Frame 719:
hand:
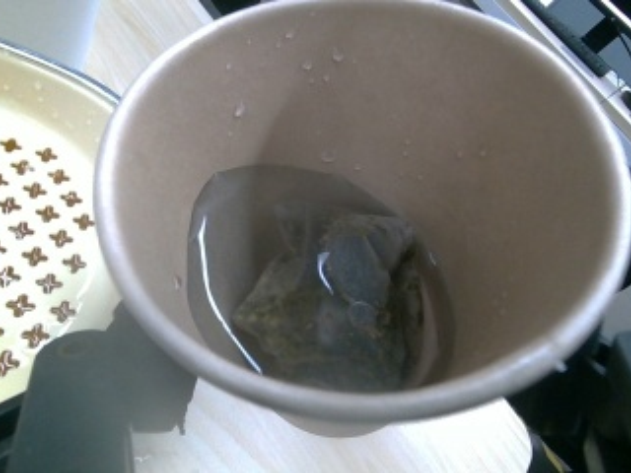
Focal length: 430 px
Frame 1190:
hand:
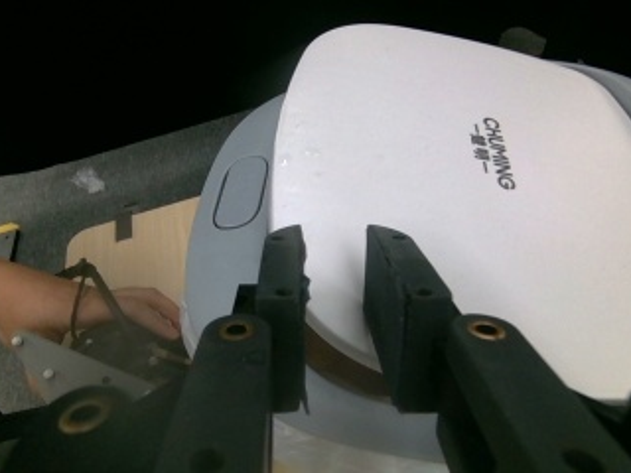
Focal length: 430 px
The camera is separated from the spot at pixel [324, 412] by 0.126 meters.
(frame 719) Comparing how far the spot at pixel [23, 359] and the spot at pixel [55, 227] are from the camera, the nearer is the spot at pixel [23, 359].
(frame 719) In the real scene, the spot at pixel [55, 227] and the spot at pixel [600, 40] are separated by 1.739 meters, point to point.
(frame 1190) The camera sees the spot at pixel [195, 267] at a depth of 0.164 meters.
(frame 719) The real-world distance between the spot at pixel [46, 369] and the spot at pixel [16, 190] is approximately 0.122 meters.
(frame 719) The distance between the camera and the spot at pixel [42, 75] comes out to 0.159 meters.
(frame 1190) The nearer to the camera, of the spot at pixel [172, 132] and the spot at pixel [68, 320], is the spot at pixel [68, 320].
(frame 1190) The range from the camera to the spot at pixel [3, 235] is 1.451 meters.
